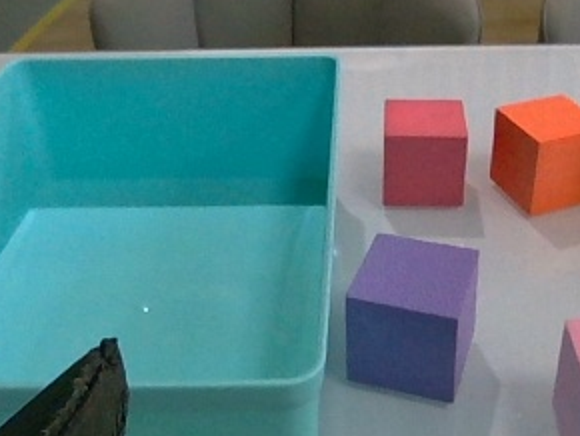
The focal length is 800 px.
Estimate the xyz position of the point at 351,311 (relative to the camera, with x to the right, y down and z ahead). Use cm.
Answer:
(3.2, 4.7, 40.9)

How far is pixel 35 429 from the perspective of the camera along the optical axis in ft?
0.280

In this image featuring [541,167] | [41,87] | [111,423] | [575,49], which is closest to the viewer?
[111,423]

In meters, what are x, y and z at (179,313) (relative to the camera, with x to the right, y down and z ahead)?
(-0.067, 0.058, 0.504)

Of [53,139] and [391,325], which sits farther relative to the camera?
[53,139]

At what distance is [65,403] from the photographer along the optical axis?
0.292ft

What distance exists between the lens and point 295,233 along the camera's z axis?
56.4 cm

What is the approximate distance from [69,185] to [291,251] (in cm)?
19.3

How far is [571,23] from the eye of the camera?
3.043 ft

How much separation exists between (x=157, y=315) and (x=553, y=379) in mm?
238

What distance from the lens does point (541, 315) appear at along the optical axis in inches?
19.04

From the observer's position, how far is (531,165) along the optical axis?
21.49 inches

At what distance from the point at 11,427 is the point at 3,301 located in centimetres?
46.2

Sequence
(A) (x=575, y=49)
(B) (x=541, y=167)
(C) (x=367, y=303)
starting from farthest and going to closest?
(A) (x=575, y=49) → (B) (x=541, y=167) → (C) (x=367, y=303)

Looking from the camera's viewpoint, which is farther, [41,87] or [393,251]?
[41,87]

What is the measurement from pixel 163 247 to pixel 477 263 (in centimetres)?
23.2

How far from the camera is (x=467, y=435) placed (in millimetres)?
411

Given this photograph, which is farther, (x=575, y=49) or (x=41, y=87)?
(x=575, y=49)

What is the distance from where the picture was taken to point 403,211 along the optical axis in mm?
585

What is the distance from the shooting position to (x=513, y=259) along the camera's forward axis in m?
0.531

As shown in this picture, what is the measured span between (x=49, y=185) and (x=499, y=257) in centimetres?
34.0

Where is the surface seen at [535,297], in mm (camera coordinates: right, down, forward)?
(155, 50, 498)

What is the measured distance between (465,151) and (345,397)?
8.07 inches
